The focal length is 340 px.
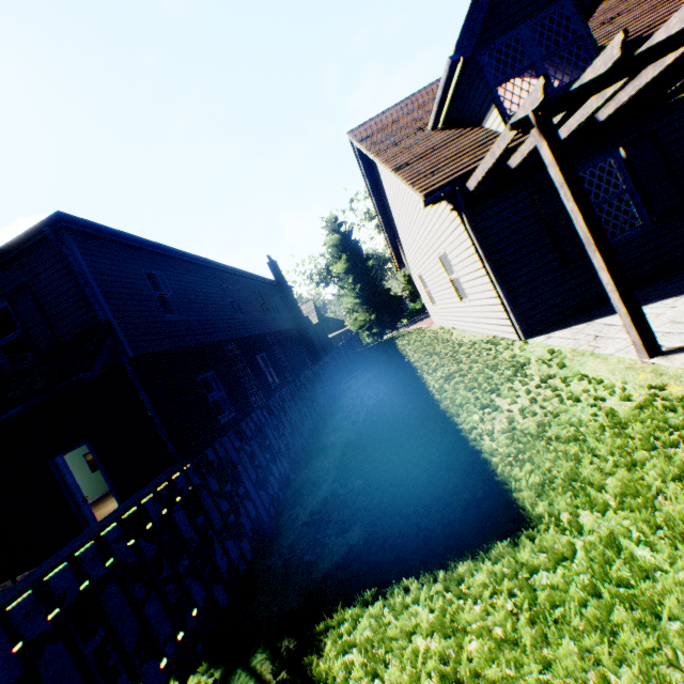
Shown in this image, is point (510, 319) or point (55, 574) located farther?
point (510, 319)

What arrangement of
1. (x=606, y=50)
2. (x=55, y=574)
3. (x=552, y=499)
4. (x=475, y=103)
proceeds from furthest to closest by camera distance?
(x=475, y=103) → (x=606, y=50) → (x=552, y=499) → (x=55, y=574)

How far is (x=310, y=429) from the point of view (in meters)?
7.47

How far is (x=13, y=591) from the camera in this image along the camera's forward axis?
4199 mm

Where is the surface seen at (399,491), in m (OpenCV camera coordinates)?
(0.63, 1.65, 3.78)

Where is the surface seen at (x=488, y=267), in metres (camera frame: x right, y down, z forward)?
(2.93, -1.48, 6.82)

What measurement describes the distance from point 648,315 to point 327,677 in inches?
234

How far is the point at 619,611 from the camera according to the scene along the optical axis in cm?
168

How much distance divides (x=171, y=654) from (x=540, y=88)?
232 inches

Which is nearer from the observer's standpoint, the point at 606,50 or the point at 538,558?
the point at 538,558

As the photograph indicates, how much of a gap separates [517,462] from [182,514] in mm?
3125

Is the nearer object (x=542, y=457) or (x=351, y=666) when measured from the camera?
(x=351, y=666)

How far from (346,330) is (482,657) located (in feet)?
192

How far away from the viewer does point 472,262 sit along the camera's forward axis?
7.36 m

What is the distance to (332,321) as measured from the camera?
2547 inches

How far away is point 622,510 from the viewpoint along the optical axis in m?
2.24

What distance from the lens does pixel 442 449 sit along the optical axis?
4.13 metres

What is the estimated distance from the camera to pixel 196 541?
310 centimetres

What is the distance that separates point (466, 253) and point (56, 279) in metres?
9.37

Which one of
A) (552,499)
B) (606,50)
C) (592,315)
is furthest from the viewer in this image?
(592,315)

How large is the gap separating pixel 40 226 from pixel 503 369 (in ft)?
32.3

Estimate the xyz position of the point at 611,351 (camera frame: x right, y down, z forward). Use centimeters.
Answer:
(353, 12, 448)

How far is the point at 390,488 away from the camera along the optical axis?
152 inches
